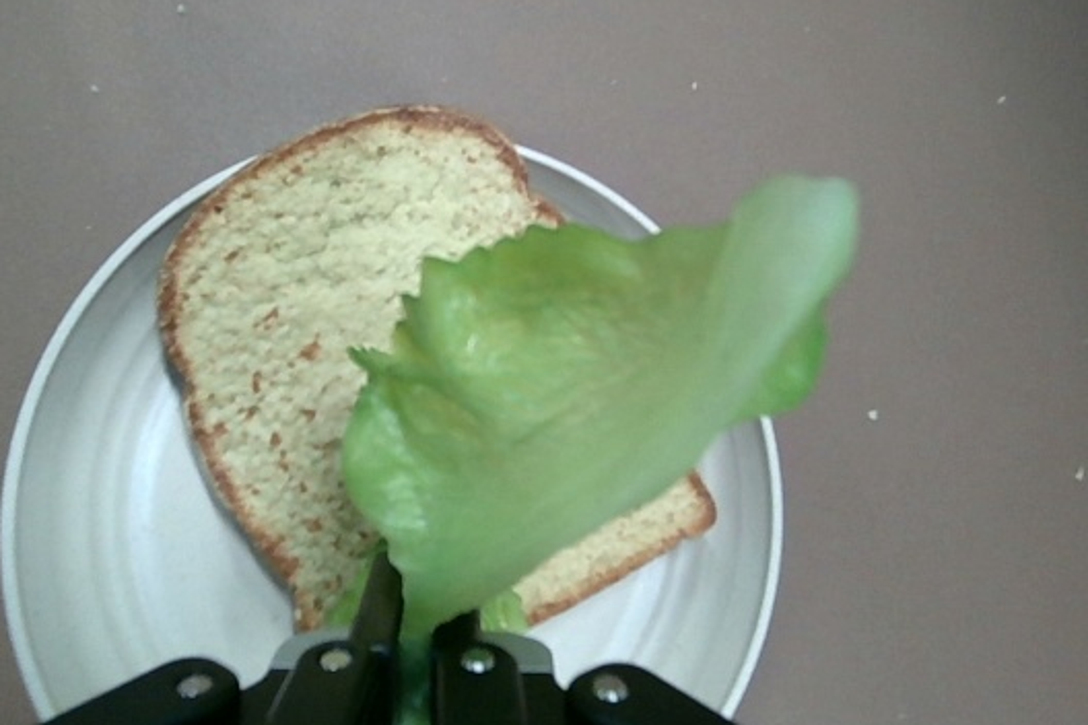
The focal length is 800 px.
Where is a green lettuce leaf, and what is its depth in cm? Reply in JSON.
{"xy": [567, 363], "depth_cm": 12.8}
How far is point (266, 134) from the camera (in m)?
0.24
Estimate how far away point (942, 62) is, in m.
0.30
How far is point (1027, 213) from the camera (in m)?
0.29
